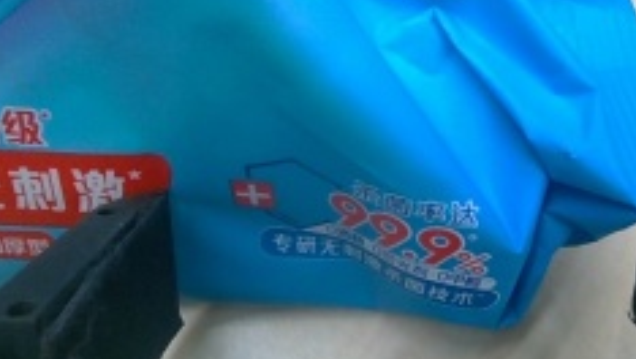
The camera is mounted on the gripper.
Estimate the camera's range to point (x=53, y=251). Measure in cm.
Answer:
~7.4 centimetres
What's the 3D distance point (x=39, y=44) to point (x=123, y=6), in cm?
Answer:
~1.3 centimetres
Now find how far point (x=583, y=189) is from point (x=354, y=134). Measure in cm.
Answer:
~3.2 centimetres
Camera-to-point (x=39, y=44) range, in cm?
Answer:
~7.5 centimetres
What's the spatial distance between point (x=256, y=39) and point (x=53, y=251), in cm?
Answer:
~3.6 centimetres
